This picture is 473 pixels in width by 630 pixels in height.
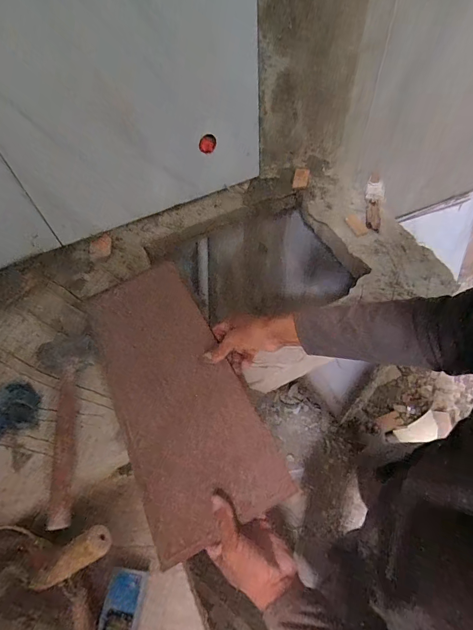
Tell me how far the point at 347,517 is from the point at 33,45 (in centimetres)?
154.4

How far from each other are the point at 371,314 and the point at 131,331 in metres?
0.42

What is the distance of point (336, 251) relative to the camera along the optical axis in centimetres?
80.3

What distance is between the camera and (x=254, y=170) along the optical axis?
2.853ft

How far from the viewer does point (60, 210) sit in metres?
0.75

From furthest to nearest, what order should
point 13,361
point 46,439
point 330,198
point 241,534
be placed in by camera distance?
point 330,198 > point 13,361 > point 46,439 > point 241,534

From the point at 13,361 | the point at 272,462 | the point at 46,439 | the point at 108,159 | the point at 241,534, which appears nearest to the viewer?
the point at 241,534

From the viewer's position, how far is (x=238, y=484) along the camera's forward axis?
47.9cm

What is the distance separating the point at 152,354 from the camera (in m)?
0.61

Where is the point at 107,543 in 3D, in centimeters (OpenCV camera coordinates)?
(-16.1, 28.6, 43.8)

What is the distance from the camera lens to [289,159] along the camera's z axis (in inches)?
35.18

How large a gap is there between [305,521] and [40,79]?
4.809ft

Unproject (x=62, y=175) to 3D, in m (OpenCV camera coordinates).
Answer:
(-0.348, -0.278, 0.700)

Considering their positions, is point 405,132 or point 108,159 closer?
point 108,159

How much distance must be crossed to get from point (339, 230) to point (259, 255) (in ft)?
1.36

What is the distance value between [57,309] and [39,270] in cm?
13.0

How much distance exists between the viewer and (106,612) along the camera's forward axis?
0.57 metres

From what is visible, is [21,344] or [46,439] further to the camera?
[21,344]

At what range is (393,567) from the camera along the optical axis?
0.33 metres

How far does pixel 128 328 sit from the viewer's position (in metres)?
0.66

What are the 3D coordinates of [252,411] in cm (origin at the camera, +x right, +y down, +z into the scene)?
(2.4, 14.7, 53.2)

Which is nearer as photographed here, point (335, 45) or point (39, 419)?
point (39, 419)

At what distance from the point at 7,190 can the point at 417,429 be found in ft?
5.04
